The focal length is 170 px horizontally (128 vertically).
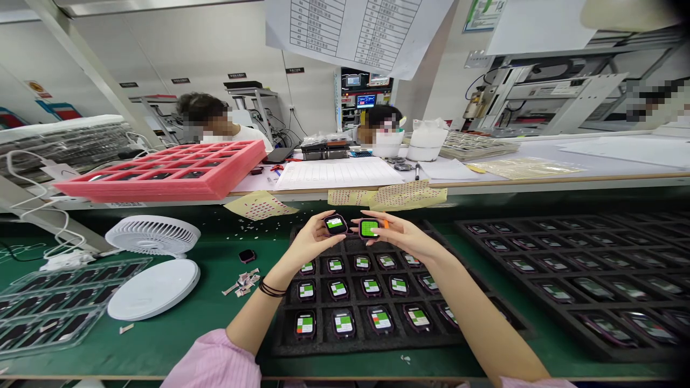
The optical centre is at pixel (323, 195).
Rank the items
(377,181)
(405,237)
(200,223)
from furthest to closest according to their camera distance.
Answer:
1. (200,223)
2. (377,181)
3. (405,237)

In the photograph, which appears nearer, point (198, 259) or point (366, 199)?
point (366, 199)

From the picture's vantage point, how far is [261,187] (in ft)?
1.375

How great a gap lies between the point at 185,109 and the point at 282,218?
897 millimetres

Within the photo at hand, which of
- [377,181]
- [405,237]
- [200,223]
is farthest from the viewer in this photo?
[200,223]

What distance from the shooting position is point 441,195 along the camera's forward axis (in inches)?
16.30

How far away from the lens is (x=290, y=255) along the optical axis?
0.876 feet

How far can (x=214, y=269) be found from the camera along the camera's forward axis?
0.458 meters

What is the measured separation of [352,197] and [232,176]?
30.3 cm

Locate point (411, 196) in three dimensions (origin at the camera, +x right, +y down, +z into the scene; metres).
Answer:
(0.216, 0.003, 0.421)

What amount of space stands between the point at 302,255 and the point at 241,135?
1183 mm

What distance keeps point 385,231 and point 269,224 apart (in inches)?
19.00

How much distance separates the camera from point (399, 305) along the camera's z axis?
333mm

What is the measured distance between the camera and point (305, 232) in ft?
0.953

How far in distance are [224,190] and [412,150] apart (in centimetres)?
54.8

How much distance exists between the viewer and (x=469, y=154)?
0.506m

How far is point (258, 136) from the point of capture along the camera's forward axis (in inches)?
46.12

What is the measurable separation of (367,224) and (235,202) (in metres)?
0.333

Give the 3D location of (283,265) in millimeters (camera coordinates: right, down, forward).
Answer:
(-60, 141, 261)

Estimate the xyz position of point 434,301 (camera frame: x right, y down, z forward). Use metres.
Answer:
(0.219, 0.277, 0.337)

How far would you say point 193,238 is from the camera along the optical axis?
0.440m

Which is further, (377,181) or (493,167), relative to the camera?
(493,167)

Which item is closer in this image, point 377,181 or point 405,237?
point 405,237
